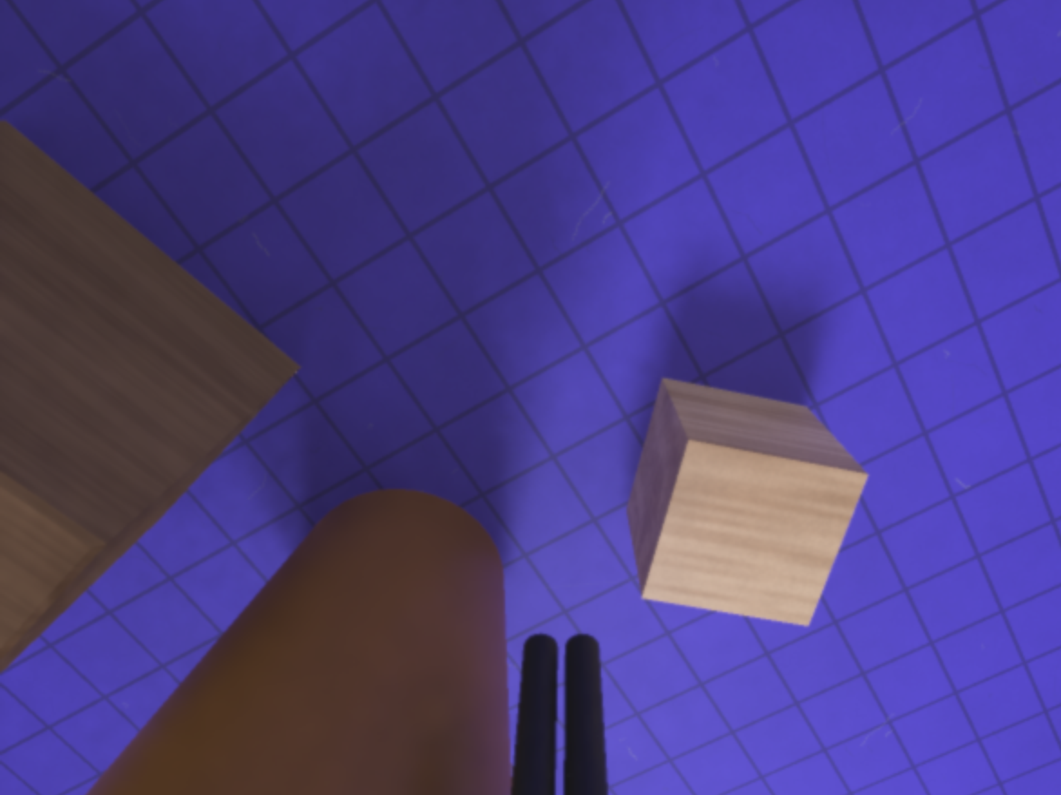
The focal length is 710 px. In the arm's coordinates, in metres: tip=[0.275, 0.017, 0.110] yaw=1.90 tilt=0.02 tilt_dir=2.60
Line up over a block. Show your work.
Block: pixel (739, 504)
Going straight down, the gripper lands at: (560, 479)
Gap right in the image: about 0.030 m
Gap up in the image: about 0.012 m, after correcting for the viewing angle (in raw pixels, the point is below the landing spot)
Image right, in the arm's axes = (cos(yaw), sin(yaw)) = (cos(1.90), sin(1.90)) = (-0.323, 0.946)
Image up, in the arm's axes = (-sin(yaw), cos(yaw)) = (-0.946, -0.323)
Move = gap right * image right + gap up * image up = 0.030 * (-0.323, 0.946) + 0.012 * (-0.946, -0.323) = (-0.021, 0.025) m
Target = tip + move = (0.275, 0.017) + (-0.021, 0.025) = (0.254, 0.042) m
Length of the move = sqrt((-0.021)^2 + 0.025^2) = 0.033 m
Lined up before the move (within 0.02 m)? 0.033 >= 0.02, so no
